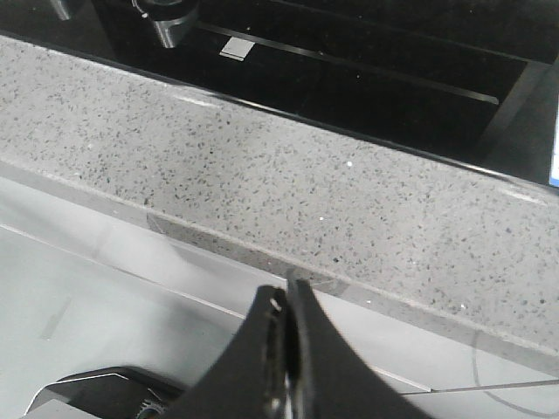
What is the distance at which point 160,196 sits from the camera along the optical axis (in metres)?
0.250

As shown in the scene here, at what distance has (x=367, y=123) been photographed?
0.262 meters

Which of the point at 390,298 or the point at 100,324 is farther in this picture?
the point at 100,324

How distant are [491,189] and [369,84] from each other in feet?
0.316

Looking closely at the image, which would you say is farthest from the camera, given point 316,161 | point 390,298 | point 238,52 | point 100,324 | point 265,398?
point 100,324

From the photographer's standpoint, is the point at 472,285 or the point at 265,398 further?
the point at 472,285

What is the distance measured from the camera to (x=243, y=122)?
10.61 inches

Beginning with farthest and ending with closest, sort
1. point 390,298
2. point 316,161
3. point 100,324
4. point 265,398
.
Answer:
point 100,324 → point 316,161 → point 390,298 → point 265,398

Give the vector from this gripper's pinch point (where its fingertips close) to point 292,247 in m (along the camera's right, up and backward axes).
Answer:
(0.005, 0.006, -0.119)

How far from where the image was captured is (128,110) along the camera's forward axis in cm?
27.5

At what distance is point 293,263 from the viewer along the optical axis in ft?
0.763

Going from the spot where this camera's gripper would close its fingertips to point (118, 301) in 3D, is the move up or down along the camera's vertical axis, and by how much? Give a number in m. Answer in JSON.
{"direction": "down", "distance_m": 0.198}

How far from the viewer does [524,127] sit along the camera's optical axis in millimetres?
256

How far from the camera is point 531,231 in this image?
0.768ft

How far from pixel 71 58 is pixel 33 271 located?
0.864 m

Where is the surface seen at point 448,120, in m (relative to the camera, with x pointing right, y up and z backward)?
(0.103, 0.047, -0.260)

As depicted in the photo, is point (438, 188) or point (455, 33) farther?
point (455, 33)

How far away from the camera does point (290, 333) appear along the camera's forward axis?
0.092 m

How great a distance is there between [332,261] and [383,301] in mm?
34

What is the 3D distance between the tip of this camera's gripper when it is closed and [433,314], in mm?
132

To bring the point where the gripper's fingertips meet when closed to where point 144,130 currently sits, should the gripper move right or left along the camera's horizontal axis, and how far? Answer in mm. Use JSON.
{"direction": "left", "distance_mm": 85}

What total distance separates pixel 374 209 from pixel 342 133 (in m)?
0.052

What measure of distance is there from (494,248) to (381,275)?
63mm

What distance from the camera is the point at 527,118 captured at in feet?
0.850

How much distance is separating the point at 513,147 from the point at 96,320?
3.108 ft

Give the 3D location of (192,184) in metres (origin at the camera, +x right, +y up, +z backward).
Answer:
(-0.049, 0.009, -0.253)

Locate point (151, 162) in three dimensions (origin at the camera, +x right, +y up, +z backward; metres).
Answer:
(-0.075, 0.022, -0.259)
